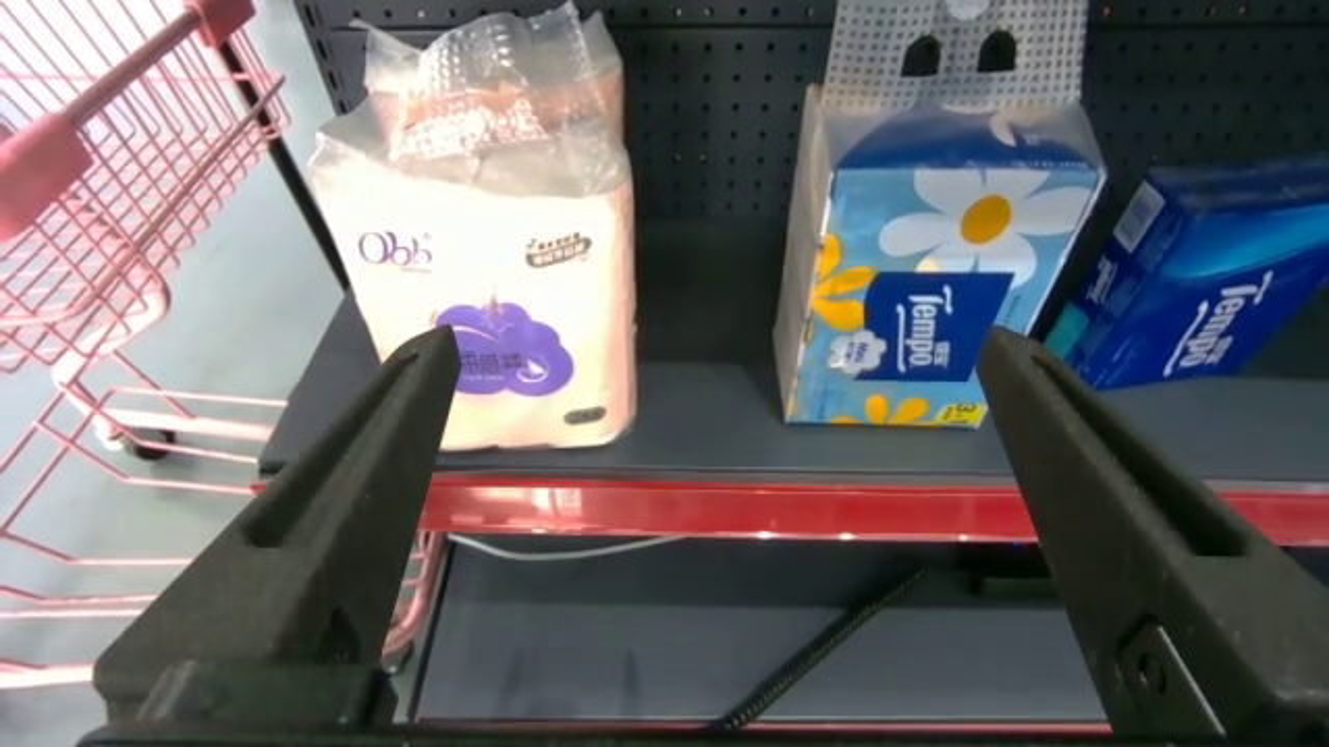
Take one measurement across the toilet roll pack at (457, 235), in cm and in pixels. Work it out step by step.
Real size ≈ 14.7 cm
Endpoints: (340, 246), (629, 220)
Size in the image = sqrt((629 - 340)^2 + (246 - 220)^2) = 290 px
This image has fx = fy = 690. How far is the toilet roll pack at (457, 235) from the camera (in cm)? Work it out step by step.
Distance = focal length * real size / size in the image = 690 * 14.7 / 290 = 35.0 cm
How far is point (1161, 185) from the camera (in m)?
0.39
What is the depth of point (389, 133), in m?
0.34
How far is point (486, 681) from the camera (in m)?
0.73
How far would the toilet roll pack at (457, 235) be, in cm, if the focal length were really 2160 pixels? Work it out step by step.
Distance = focal length * real size / size in the image = 2160 * 14.7 / 290 = 109.5 cm
